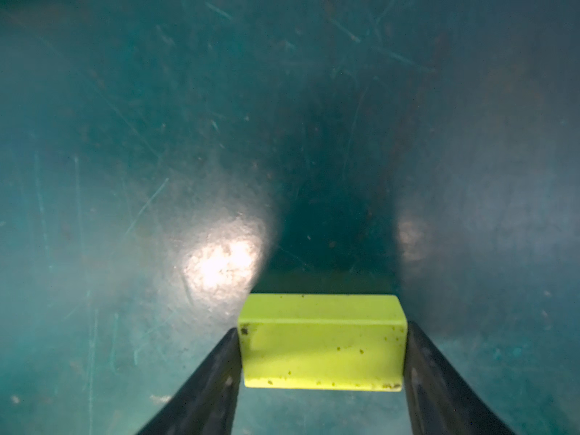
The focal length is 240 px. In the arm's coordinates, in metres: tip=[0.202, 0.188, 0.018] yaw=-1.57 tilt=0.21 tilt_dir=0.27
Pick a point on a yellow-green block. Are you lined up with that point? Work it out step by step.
Yellow-green block: pixel (317, 342)
Going straight down, the gripper lands at: (312, 338)
Gap right in the picture ≈ 0.002 m
Gap up in the picture ≈ 0.005 m
Picture right, in the arm's axes = (cos(yaw), sin(yaw)) = (cos(-1.57), sin(-1.57)) = (0.001, -1.000)
Picture up, in the arm's axes = (-sin(yaw), cos(yaw)) = (1.000, 0.001)
Move = gap right × picture right + gap up × picture up = 0.002 × (0.001, -1.000) + 0.005 × (1.000, 0.001) = (0.005, -0.002) m
Goal = tip + move = (0.202, 0.188) + (0.005, -0.002) = (0.207, 0.186) m
Distance to move = √(0.005² + (-0.002)²) = 0.005 m
Lined up (within 0.02 m)? 0.005 < 0.02, so yes
